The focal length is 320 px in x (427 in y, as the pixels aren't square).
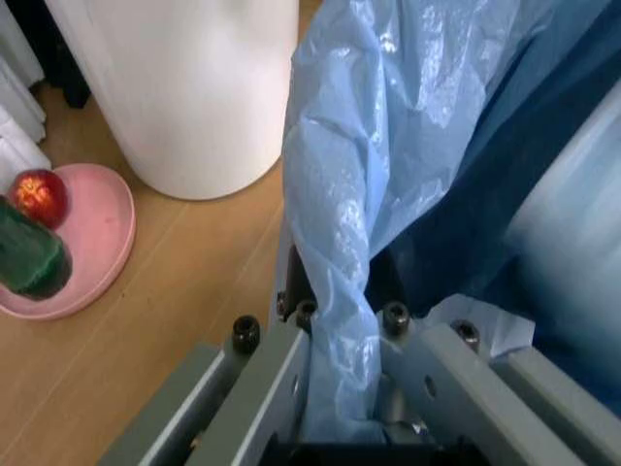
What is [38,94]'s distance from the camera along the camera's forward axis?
0.637m

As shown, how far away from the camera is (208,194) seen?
548 millimetres

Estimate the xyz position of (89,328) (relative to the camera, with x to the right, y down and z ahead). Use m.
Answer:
(-0.325, 0.104, 0.462)

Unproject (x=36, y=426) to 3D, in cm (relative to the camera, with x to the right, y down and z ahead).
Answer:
(-35.8, 18.9, 41.0)

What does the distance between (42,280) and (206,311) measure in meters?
0.231

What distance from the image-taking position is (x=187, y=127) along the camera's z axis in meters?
0.449

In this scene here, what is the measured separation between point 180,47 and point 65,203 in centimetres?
31.0

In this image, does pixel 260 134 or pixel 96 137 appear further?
pixel 96 137

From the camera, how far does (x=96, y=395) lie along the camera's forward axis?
16.85 inches

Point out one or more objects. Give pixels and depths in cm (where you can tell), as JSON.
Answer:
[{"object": "pink plate", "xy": [92, 233], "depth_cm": 51.2}, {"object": "crinkly light-blue bag", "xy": [340, 193]}]

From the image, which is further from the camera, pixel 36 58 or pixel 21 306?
pixel 36 58

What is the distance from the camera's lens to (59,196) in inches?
19.37

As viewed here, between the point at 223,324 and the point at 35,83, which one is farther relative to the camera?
the point at 35,83

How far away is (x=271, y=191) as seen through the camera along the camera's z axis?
58.3 cm

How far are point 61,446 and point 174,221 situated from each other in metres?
0.276

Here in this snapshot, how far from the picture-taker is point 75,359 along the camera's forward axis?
44.4cm

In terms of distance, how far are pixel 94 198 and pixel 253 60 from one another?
0.338 m

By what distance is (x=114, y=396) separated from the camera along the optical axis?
1.410 ft
